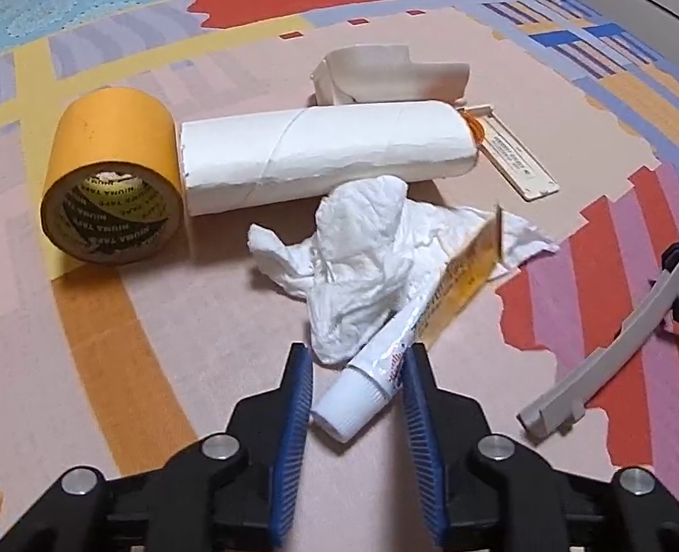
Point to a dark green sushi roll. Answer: not visible
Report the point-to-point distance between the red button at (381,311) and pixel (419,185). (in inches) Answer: no red button in this image
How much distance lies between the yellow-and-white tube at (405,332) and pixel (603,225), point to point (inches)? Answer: 5 inches
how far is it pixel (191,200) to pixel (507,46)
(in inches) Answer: 10 inches
